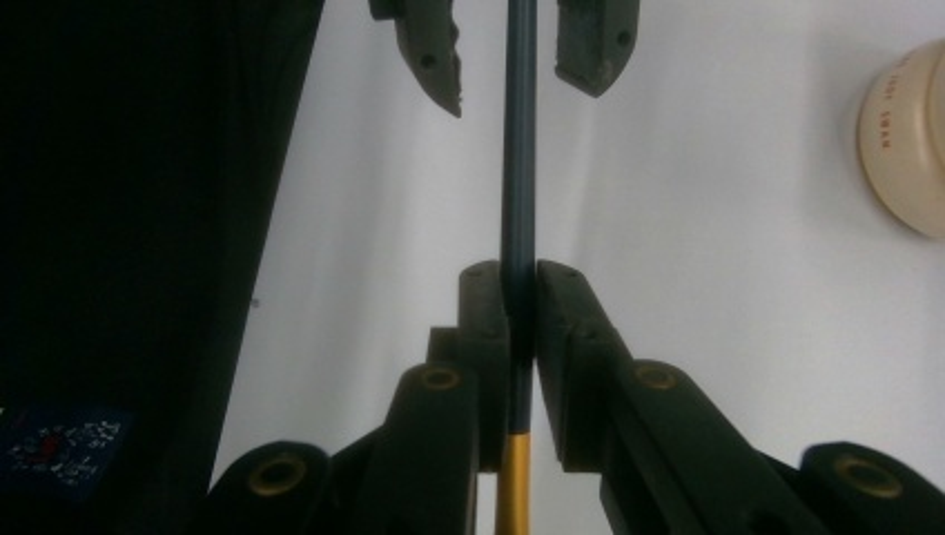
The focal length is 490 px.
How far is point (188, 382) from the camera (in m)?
0.203
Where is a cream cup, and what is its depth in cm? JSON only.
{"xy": [908, 139], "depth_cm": 21.8}
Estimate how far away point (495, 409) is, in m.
0.075
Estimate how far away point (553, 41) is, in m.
0.219
